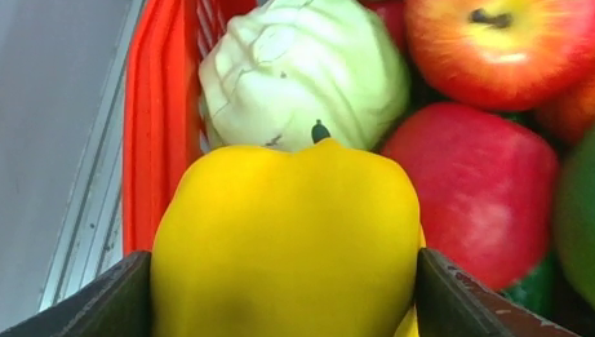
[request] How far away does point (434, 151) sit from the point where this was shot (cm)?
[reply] About 21.1 cm.
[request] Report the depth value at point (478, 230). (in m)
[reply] About 0.204 m.
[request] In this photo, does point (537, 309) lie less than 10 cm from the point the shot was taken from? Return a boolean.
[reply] False
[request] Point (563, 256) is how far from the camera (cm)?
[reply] About 19.4 cm.
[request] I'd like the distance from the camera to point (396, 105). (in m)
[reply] About 0.230 m.
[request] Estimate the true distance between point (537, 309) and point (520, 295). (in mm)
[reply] About 10 mm.
